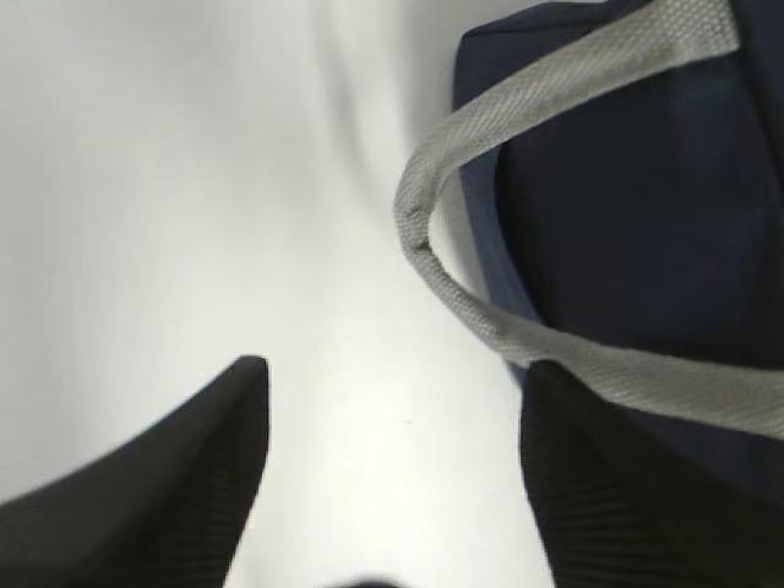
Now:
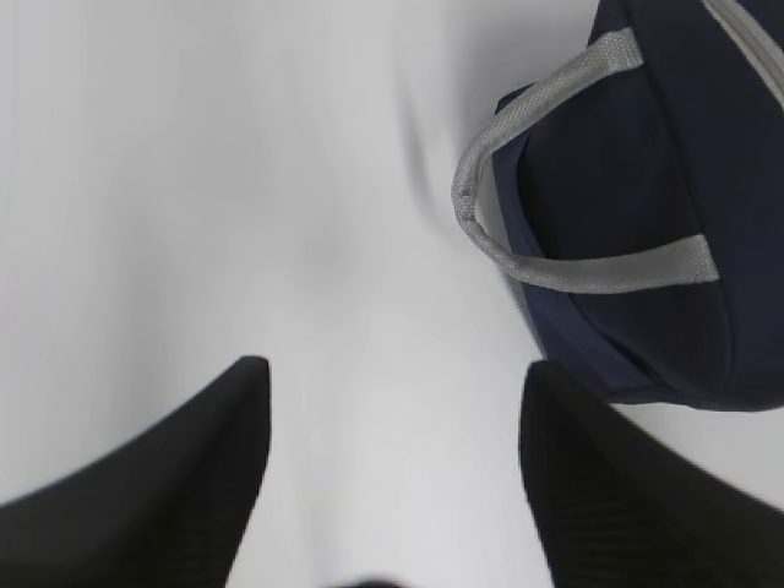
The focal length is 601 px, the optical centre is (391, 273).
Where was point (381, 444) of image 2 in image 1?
[304, 511]
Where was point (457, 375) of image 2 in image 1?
[400, 419]
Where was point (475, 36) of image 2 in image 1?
out of view
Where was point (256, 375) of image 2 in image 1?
on the gripper
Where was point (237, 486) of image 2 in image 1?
on the gripper
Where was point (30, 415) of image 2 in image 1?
out of view
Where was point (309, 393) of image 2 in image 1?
hidden
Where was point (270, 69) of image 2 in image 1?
out of view
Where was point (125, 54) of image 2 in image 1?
out of view
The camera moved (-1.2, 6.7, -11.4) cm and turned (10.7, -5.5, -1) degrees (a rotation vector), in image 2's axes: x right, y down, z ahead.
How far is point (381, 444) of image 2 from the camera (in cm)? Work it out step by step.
Same point in image 1: (304, 511)
Lens distortion: small
Corrected for the turn = (304, 511) rotated by (-10.7, 5.5, 1) degrees = (351, 648)
Parallax in y = 648 - 444 = 204 px
Pixels from centre = 648 - 273 = 375 px
Depth = (focal length * move down - pixels from centre * move ahead) / parallax = (601 * 6.7 - 375 * (-11.4)) / 204 = (4026.7 - (-4275)) / 204 = 8301.7 / 204 = 40.7 cm
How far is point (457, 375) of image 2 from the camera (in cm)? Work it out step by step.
Same point in image 1: (400, 419)
Lens distortion: small
Corrected for the turn = (400, 419) rotated by (-10.7, 5.5, 1) degrees = (457, 547)
Parallax in y = 547 - 375 = 172 px
Pixels from centre = 547 - 273 = 274 px
Depth = (focal length * move down - pixels from centre * move ahead) / parallax = (601 * 6.7 - 274 * (-11.4)) / 172 = (4026.7 - (-3123.6)) / 172 = 7150.3 / 172 = 41.6 cm
